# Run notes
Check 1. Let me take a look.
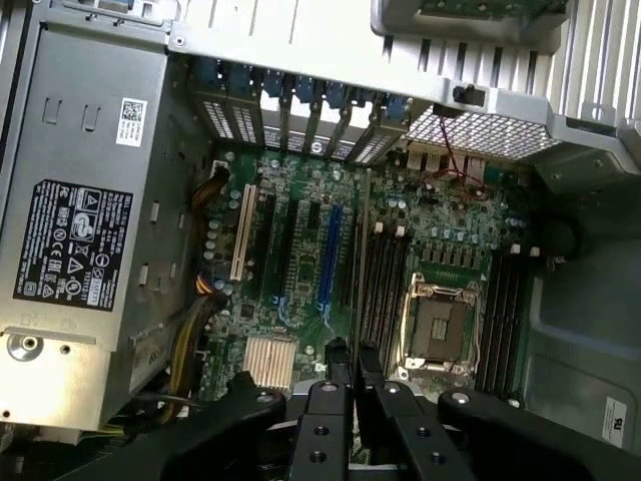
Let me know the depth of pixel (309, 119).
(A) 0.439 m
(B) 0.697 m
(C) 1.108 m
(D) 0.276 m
D
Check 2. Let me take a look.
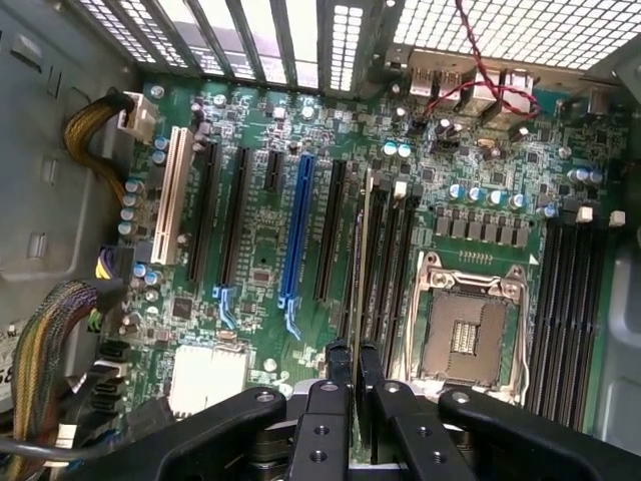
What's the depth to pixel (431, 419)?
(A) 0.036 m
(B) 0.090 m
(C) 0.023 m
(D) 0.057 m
B
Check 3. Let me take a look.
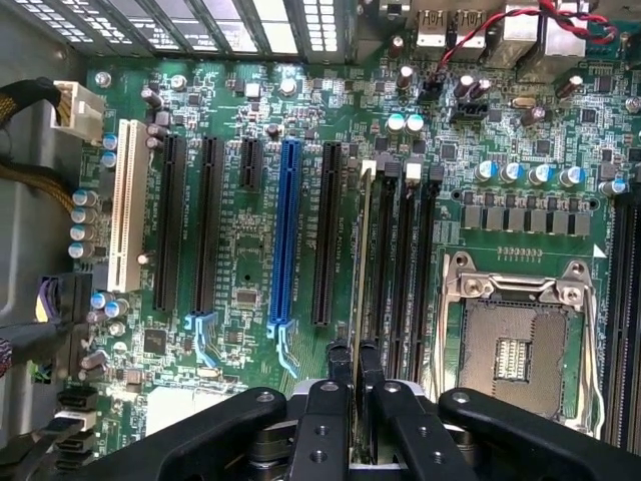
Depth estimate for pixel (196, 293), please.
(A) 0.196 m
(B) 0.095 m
A
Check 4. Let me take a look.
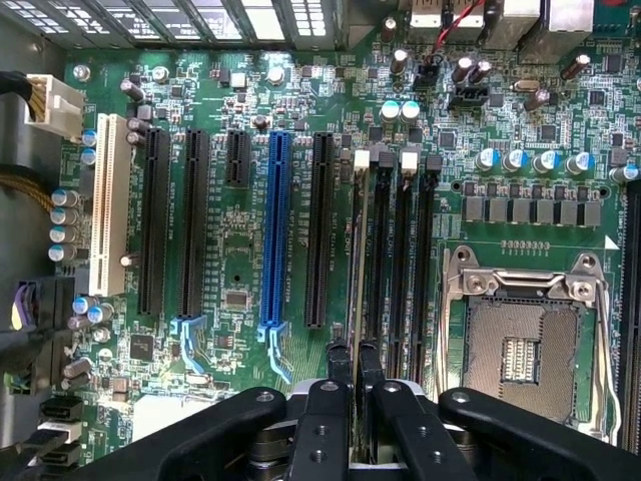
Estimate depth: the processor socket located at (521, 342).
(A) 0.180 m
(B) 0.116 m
A
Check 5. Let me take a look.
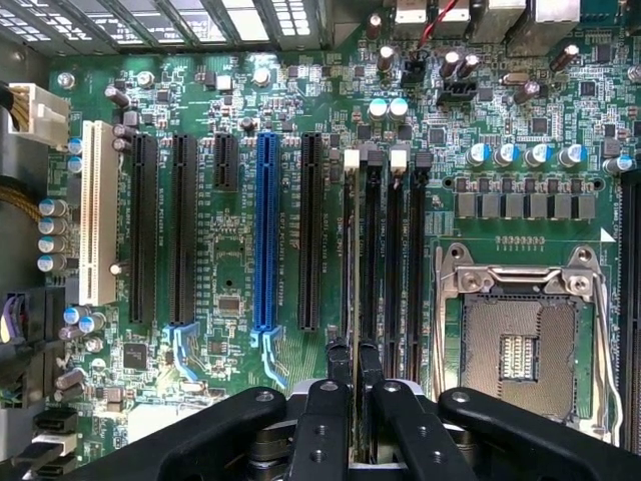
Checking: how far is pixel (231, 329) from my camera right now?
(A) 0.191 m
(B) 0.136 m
A
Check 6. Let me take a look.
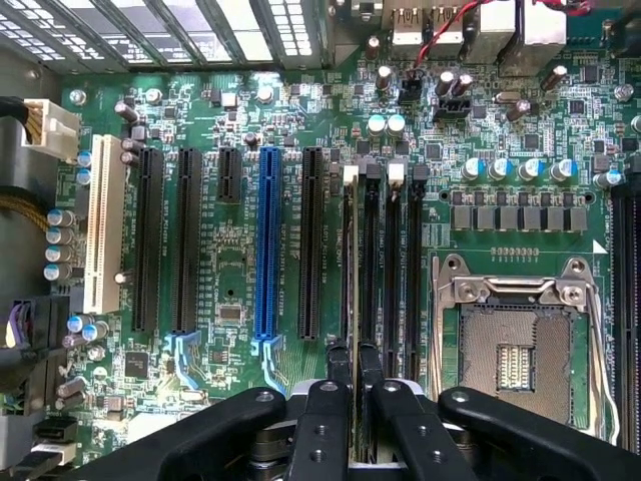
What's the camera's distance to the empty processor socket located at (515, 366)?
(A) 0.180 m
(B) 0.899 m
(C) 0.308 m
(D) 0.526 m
A
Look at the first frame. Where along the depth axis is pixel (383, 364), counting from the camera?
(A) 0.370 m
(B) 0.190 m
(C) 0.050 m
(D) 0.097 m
A
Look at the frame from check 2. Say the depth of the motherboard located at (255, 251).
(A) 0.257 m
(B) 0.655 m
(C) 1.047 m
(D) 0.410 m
A
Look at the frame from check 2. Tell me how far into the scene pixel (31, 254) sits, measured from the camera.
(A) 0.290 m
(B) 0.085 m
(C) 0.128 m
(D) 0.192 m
D
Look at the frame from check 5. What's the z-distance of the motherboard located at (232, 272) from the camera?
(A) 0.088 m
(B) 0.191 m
B
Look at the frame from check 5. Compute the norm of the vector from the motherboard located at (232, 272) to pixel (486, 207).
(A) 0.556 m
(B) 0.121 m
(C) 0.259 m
B
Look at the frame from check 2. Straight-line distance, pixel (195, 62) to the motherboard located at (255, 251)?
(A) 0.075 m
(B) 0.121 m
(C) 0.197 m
B
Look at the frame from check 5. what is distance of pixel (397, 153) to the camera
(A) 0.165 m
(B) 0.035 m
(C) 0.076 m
A
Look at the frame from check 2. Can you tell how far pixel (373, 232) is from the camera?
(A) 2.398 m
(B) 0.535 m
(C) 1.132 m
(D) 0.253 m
D
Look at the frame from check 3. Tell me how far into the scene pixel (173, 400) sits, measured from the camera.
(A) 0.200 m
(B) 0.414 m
A
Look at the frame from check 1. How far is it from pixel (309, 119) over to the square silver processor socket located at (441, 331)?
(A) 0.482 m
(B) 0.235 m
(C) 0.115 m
B
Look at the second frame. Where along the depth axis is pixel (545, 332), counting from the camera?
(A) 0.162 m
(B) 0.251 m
B
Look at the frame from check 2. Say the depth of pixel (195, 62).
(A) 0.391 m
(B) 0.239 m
B
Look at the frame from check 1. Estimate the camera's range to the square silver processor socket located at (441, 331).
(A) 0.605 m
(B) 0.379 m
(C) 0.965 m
B
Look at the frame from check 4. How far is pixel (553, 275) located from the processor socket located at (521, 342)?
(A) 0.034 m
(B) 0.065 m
A
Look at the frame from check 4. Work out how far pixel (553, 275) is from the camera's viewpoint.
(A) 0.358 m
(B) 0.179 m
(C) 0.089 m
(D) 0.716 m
B
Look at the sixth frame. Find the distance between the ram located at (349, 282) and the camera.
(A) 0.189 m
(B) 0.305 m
A
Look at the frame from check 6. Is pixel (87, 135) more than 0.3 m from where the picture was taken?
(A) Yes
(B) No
B
